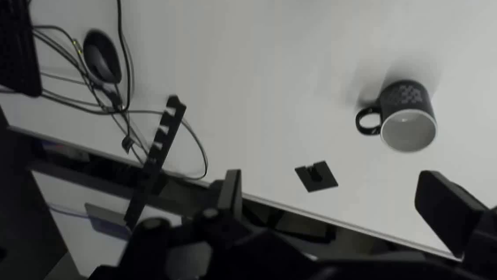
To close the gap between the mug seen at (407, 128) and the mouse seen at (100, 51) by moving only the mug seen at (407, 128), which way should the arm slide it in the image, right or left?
left
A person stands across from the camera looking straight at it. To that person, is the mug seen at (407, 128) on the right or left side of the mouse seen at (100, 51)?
left
